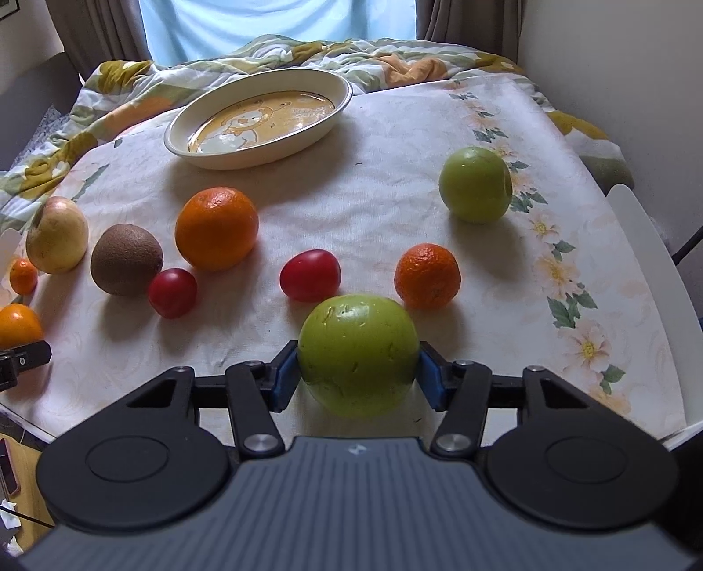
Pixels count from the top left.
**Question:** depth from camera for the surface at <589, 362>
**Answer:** 14.5 cm.

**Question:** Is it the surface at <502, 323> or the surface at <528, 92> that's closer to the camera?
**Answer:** The surface at <502, 323>.

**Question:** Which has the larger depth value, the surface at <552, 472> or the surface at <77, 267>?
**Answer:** The surface at <77, 267>.

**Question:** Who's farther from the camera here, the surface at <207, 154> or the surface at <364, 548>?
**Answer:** The surface at <207, 154>.

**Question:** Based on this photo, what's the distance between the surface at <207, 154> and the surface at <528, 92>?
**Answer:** 82.6 cm.

